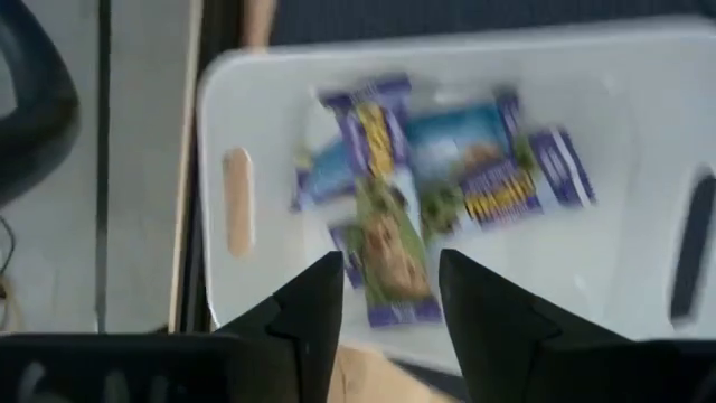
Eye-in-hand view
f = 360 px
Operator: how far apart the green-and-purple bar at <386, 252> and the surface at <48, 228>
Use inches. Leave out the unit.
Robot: 90.0
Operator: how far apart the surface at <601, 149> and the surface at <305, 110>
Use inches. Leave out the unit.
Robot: 6.0
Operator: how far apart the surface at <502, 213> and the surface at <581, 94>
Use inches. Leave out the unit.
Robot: 2.7
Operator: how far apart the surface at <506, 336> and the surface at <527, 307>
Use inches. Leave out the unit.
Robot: 0.3
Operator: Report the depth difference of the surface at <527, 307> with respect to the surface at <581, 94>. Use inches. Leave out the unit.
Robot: -4.1
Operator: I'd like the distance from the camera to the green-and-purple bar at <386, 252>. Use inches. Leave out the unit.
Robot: 7.5
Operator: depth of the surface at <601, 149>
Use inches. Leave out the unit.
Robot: 6.9
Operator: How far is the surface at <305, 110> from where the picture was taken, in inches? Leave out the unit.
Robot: 8.0
